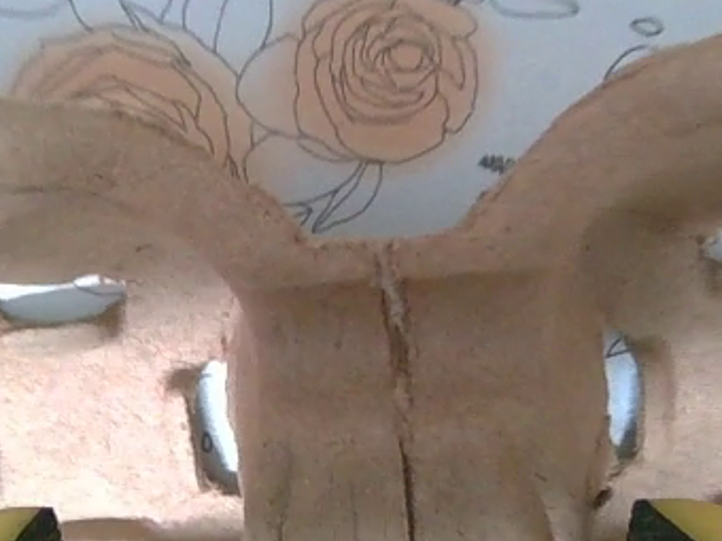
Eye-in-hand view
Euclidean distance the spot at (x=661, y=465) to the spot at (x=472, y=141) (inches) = 2
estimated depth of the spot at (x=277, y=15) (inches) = 5
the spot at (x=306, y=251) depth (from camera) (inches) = 3
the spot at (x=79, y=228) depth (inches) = 4
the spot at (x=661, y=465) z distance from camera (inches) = 5
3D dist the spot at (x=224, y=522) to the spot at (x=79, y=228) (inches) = 2
